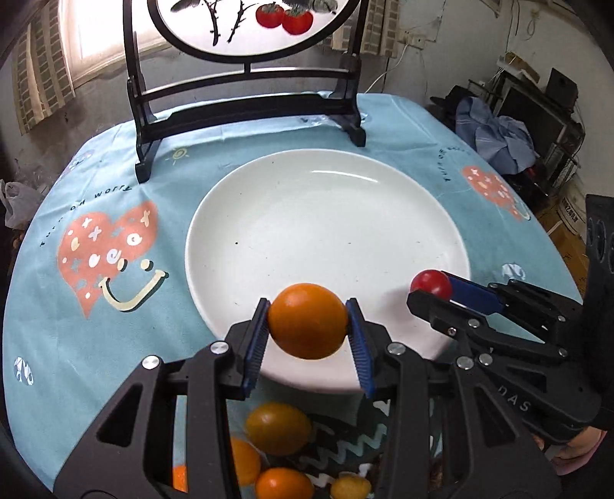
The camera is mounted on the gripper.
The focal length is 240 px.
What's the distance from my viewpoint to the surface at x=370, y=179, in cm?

Roughly 26.8 cm

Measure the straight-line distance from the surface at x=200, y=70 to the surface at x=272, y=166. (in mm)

Roughly 788 mm

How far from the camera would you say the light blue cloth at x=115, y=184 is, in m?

Roughly 0.252 m

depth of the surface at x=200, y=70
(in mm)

Roughly 653 mm

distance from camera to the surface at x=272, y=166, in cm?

Roughly 25.7 cm

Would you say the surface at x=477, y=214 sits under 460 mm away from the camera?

Yes

